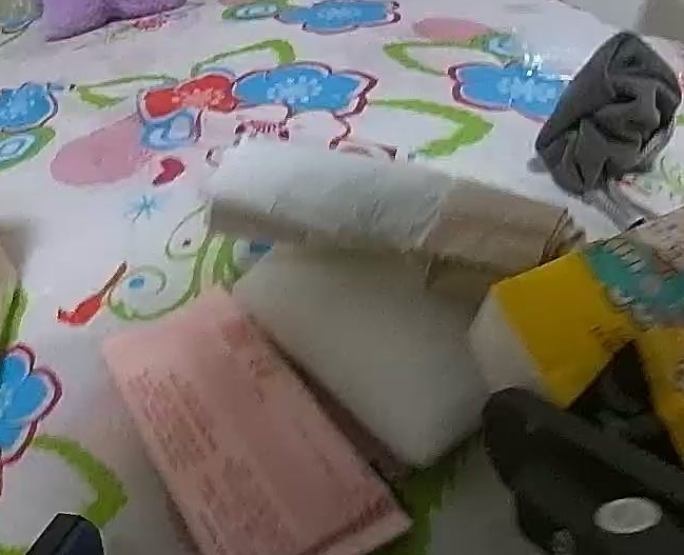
Is the spot at (x=618, y=216) more in the foreground than the spot at (x=47, y=449)? (Y/N)

N.

I'd like the distance from the camera to the spot at (x=247, y=516). Tell me briefly.

Around 12.3 centimetres.

distance from camera to the spot at (x=315, y=300)? Tell me briefly.

Its depth is about 15.5 centimetres.

Quick one: depth of the spot at (x=548, y=375)? Tell me briefly.

Looks like 10.3 centimetres.

Is the spot at (x=472, y=35) nearer to the point the photo was taken from than the spot at (x=462, y=550)? (Y/N)

N.

